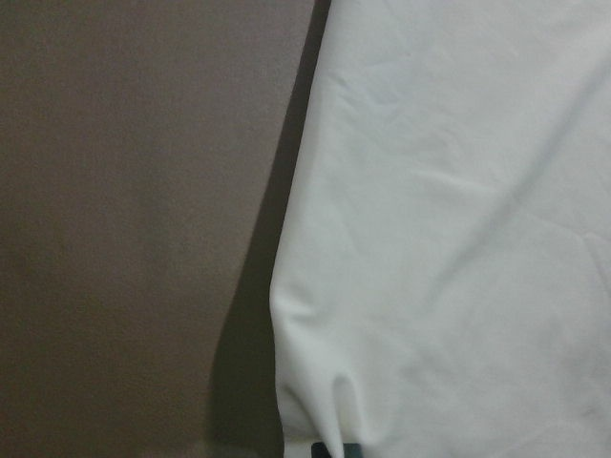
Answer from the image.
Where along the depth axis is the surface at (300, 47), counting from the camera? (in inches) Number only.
7.5
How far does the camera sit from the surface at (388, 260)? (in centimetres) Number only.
19.5
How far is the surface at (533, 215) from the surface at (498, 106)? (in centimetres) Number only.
6.2
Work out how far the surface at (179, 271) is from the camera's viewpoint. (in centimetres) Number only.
16.0
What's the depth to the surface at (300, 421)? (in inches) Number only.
6.1
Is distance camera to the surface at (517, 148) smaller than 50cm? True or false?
True
